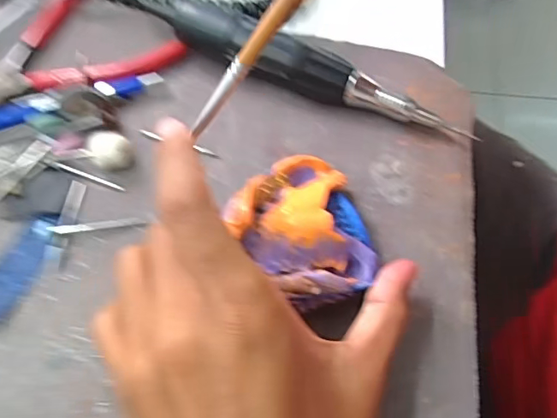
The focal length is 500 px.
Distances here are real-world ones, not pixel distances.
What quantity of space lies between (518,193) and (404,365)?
422mm

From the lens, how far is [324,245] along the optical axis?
214 millimetres

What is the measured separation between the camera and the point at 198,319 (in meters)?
0.16

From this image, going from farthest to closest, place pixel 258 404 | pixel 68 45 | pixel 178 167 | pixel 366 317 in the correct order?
pixel 68 45
pixel 366 317
pixel 178 167
pixel 258 404

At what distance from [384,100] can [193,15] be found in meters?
0.12

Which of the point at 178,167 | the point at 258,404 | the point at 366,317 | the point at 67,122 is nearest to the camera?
the point at 258,404

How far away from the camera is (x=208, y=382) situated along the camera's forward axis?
157mm

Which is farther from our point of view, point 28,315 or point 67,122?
point 67,122

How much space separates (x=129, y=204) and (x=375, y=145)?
5.17 inches

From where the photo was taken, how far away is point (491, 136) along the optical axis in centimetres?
58.3

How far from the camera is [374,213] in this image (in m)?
0.25

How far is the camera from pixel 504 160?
57.5 centimetres

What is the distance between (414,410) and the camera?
8.10 inches

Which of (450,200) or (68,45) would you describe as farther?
(68,45)

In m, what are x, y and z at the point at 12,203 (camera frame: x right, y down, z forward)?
(-0.133, -0.003, 0.260)

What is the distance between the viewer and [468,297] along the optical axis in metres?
0.23

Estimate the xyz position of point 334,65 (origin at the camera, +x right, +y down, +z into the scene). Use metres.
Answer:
(0.030, -0.078, 0.273)

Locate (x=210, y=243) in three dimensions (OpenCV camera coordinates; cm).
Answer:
(-2.2, 1.1, 16.3)

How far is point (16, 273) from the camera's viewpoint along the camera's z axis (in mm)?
241

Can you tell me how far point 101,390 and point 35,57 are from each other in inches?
7.94

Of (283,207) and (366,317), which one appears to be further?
(283,207)

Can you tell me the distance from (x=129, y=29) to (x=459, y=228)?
0.23m
